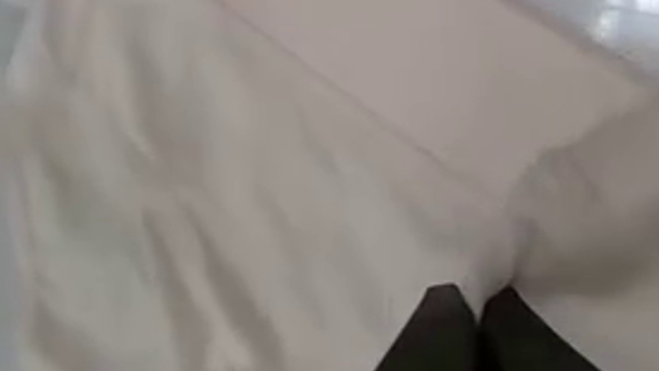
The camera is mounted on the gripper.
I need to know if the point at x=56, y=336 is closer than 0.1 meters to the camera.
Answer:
no
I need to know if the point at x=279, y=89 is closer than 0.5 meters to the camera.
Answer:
yes
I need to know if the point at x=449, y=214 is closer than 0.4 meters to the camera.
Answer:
yes
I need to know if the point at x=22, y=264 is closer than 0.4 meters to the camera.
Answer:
yes
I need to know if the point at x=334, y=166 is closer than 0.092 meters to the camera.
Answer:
no
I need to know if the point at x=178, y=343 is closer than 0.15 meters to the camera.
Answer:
no
